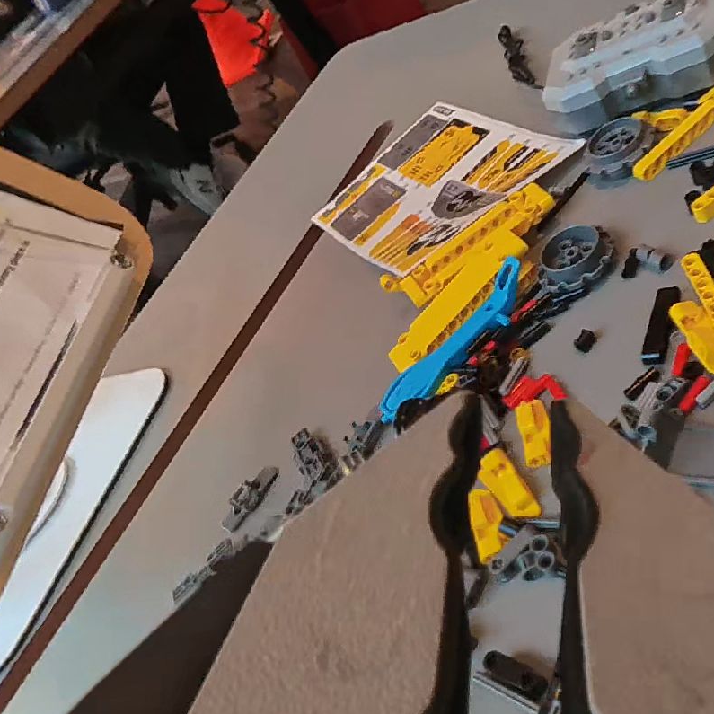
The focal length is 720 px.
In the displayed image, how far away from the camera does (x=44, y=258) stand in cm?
49.3

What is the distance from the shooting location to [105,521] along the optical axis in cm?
46.9

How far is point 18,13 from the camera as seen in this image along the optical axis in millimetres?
2118

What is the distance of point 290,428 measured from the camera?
41.3cm

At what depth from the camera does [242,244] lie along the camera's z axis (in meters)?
0.614
